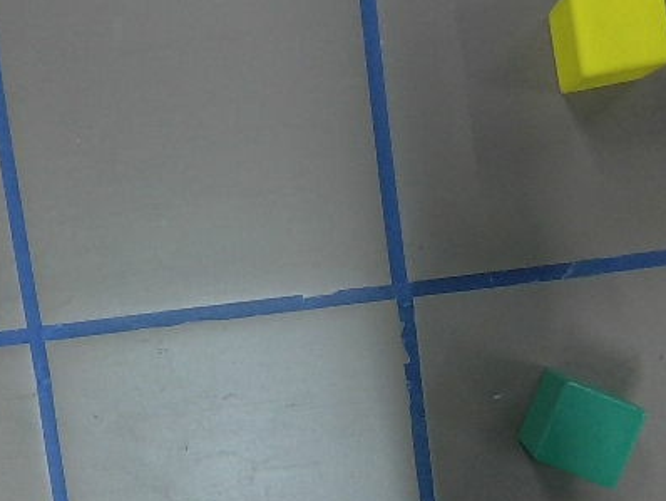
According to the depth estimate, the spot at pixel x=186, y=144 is 0.491 meters from the camera.
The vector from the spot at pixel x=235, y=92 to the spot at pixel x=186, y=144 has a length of 0.044 meters.
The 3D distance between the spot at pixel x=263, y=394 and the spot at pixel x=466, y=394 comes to 0.129 meters.
